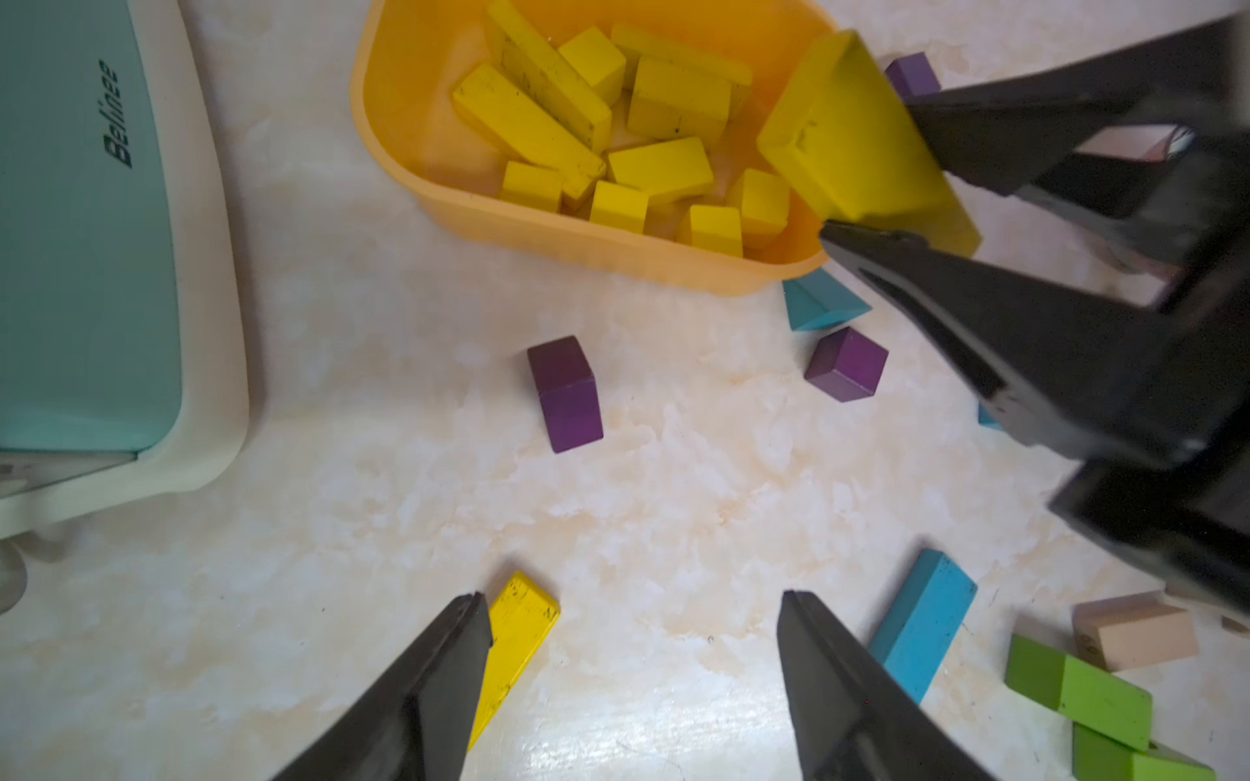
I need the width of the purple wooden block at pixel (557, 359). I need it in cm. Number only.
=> 2.8
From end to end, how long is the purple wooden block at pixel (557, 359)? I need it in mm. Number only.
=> 56
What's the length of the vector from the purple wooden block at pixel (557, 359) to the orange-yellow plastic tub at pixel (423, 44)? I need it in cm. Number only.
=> 17.5
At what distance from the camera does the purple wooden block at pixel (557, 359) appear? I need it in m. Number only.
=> 0.236
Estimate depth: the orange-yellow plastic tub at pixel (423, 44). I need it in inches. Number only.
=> 9.3
